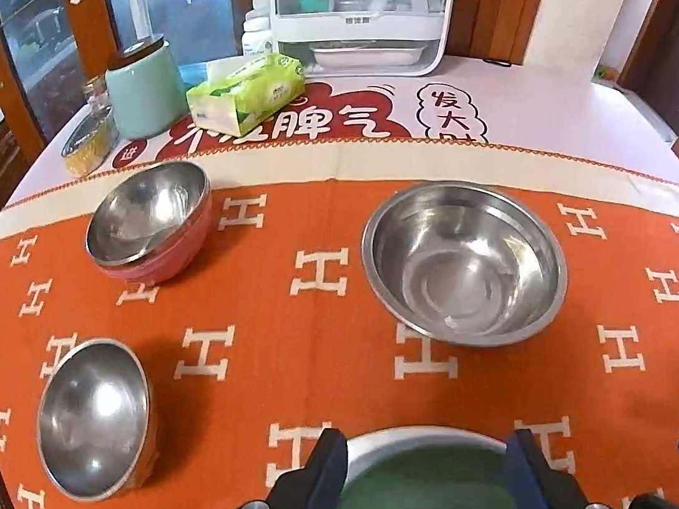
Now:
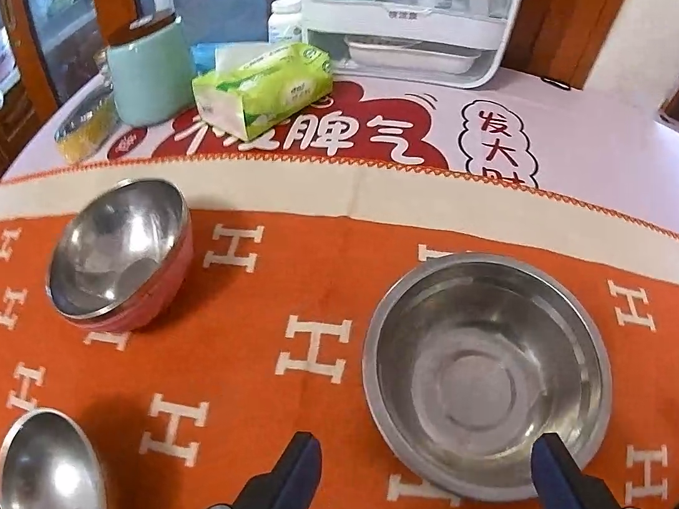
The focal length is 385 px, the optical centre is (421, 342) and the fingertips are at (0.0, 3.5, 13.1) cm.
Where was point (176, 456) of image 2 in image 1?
[208, 374]
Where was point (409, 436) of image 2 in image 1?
[409, 312]
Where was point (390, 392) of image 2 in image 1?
[386, 284]
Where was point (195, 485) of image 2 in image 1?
[227, 394]
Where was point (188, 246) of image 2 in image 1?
[209, 205]
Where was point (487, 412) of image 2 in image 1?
[468, 304]
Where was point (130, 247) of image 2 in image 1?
[156, 216]
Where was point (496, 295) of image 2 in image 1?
[460, 213]
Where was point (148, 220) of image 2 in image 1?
[172, 192]
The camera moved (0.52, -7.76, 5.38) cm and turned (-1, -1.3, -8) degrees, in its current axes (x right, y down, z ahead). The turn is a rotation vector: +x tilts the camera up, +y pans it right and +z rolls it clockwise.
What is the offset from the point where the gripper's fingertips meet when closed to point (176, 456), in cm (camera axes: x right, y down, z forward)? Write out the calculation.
Same point in image 1: (208, 374)
Lens distortion: too large to triangulate
Depth by eye ≈ 20.6 cm
Right of the camera ≈ -16.0 cm
Down from the camera ≈ 7.4 cm
From the fingertips = (right, down, depth) - fingertips = (-16.0, 7.4, 20.6) - (0.0, 3.5, 13.1) = (-16.0, 3.9, 7.5) cm
Would the fingertips close on that exact spot? no
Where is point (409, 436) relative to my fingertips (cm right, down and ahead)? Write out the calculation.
Same point in image 1: (409, 312)
Lens distortion: small
With the camera's turn undone = (409, 312) rotated by (1, 1.3, 8) degrees = (422, 304)
Shift in y = 304 - 436 = -132 px
Pixels from centre = 304 - 342 = -38 px
Depth = (focal length · move down - pixels from centre · move ahead) / shift = (385 · (-7.76) - (-38) · 5.38) / (-132) = (-2987.6 - (-204.44)) / (-132) = -2783.16 / (-132) = 21.1 cm
Right of the camera = (x - centre x) · depth / focal length = (409 - 421) · 21.1 / 385 = -0.7 cm
Down from the camera = (y - centre y) · depth / focal length = (436 - 342) · 21.1 / 385 = 5.2 cm
From the fingertips = (right, down, depth) - fingertips = (-0.7, 5.2, 21.1) - (0.0, 3.5, 13.1) = (-0.7, 1.7, 8.0) cm
Would the fingertips close on that exact spot? no
